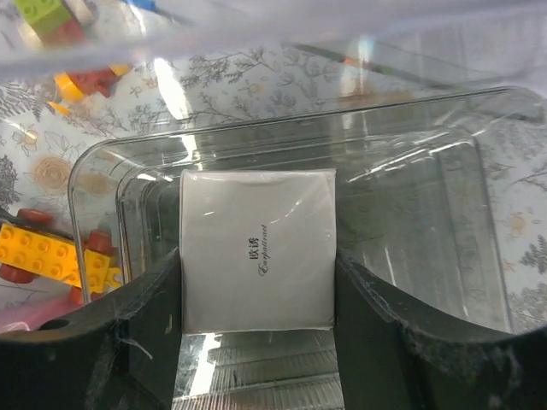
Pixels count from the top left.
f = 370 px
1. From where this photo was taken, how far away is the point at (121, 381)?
2.7 inches
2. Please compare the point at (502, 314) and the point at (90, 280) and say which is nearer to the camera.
The point at (90, 280)
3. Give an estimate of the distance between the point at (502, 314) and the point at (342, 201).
7.3 inches
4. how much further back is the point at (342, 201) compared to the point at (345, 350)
9.5 inches
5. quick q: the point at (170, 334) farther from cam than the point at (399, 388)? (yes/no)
Yes
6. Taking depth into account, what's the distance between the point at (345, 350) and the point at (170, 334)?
2.0 inches
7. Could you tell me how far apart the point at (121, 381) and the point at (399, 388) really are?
2.0 inches
